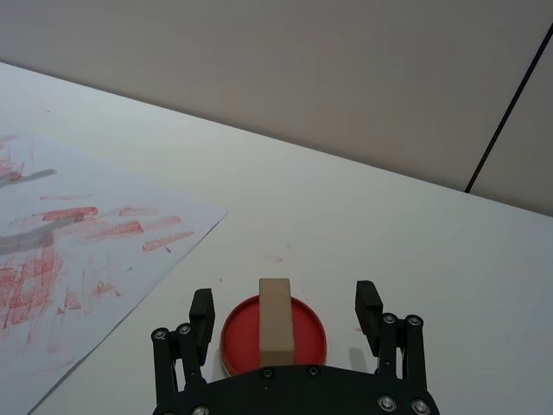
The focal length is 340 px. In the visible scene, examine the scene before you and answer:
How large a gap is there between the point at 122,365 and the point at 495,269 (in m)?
0.30

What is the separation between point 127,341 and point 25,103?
41.0cm

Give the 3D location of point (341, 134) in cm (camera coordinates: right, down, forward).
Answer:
(8.0, -8.8, 40.6)

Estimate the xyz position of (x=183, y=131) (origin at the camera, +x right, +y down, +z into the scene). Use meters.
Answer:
(-0.116, -0.097, 0.434)

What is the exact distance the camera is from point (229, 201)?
33.8cm

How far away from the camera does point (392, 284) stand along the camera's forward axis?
274 millimetres

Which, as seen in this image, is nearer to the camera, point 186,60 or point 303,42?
point 303,42

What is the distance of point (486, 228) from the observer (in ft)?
1.09

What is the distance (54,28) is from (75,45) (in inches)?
1.41

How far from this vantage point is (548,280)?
28.8 centimetres

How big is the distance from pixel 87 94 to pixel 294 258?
40.8 cm

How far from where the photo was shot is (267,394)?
102 millimetres

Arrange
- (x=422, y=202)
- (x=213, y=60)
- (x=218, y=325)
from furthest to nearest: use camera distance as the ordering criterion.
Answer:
1. (x=213, y=60)
2. (x=422, y=202)
3. (x=218, y=325)

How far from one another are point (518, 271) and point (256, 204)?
243 mm

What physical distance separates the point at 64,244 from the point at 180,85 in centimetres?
27.4

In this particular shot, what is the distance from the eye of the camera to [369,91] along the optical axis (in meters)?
0.36

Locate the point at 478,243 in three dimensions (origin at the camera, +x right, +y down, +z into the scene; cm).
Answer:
(19.1, 3.3, 31.7)

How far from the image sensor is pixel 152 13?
412mm

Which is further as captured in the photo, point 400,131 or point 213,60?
point 213,60

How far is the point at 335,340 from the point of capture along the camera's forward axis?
0.23 metres

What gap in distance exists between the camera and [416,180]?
1.267 ft

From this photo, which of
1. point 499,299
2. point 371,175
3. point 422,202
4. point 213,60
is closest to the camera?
point 499,299

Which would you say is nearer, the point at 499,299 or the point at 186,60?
the point at 499,299
